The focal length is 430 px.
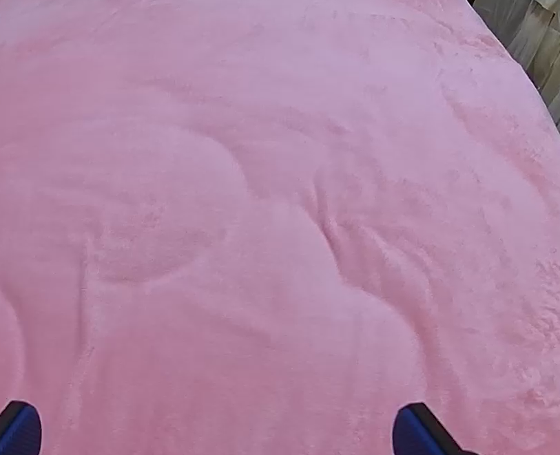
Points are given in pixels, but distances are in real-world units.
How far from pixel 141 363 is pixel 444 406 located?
12.32 inches

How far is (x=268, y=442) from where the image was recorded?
1.155ft

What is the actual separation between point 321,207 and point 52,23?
0.823 meters

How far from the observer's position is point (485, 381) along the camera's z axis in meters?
0.400

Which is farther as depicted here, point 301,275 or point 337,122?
point 337,122

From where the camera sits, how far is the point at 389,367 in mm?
404

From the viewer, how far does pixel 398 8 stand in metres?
0.902

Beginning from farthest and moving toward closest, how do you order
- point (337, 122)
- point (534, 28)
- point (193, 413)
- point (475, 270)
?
1. point (534, 28)
2. point (337, 122)
3. point (475, 270)
4. point (193, 413)

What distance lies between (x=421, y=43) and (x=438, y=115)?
0.258 metres

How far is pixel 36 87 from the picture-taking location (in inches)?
26.25

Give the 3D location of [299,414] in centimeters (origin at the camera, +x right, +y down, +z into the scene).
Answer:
(2.2, 17.3, 37.1)

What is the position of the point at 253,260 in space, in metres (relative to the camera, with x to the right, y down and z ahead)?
(-0.029, 0.036, 0.467)

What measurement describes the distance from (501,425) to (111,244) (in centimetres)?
48.4

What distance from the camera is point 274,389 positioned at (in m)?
0.384

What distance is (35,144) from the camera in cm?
57.0

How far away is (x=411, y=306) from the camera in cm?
44.9

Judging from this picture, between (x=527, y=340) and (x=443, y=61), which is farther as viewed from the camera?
(x=443, y=61)

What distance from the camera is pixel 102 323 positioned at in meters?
0.412

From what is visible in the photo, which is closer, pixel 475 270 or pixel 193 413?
pixel 193 413

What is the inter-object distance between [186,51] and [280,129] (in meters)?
0.281

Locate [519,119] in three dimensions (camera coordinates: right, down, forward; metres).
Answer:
(0.445, -0.208, 0.675)

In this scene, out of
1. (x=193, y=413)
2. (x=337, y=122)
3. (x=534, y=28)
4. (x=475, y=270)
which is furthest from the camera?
(x=534, y=28)

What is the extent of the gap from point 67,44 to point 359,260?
2.431 feet
